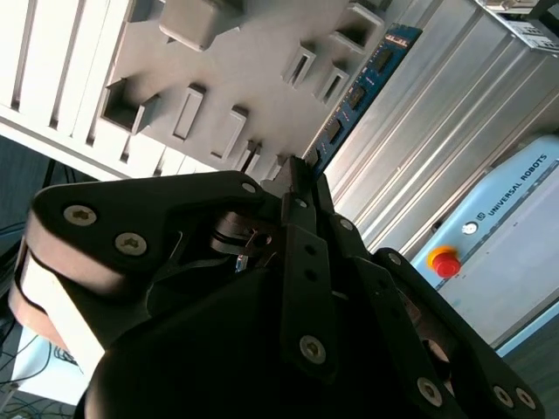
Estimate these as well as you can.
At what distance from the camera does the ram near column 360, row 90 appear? 14.3 centimetres
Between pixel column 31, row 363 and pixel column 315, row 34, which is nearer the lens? pixel column 315, row 34
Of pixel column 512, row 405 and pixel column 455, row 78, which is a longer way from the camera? pixel column 455, row 78
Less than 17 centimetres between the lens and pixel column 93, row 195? yes
